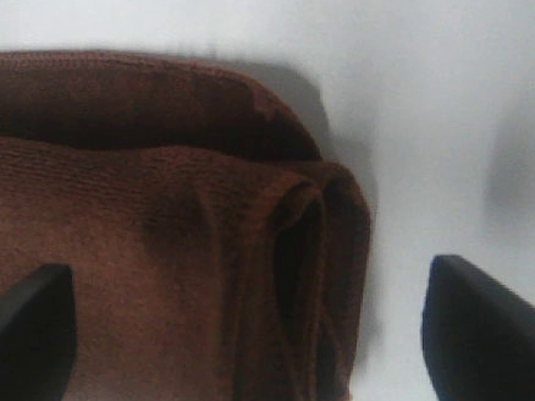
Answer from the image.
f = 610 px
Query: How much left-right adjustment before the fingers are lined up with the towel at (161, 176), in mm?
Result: Estimate: 19 millimeters left.
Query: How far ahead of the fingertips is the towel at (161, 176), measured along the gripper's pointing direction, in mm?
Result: Close to 31 millimeters.
